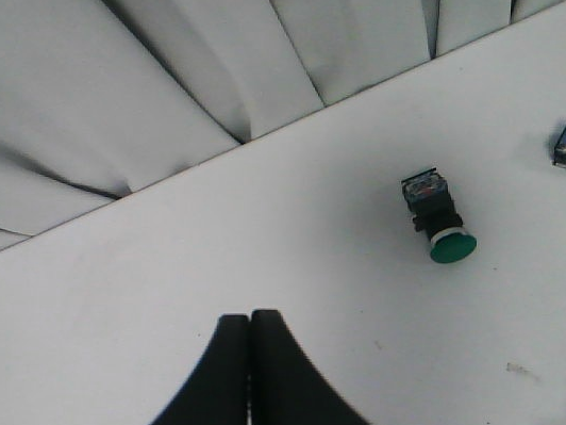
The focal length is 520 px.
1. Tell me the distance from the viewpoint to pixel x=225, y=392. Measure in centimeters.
8
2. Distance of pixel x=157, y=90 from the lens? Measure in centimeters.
45
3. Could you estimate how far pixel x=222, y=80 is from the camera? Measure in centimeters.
48
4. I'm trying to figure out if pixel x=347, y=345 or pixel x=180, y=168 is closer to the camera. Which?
pixel x=347, y=345
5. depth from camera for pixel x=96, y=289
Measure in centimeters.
57
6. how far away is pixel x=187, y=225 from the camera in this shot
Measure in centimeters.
56
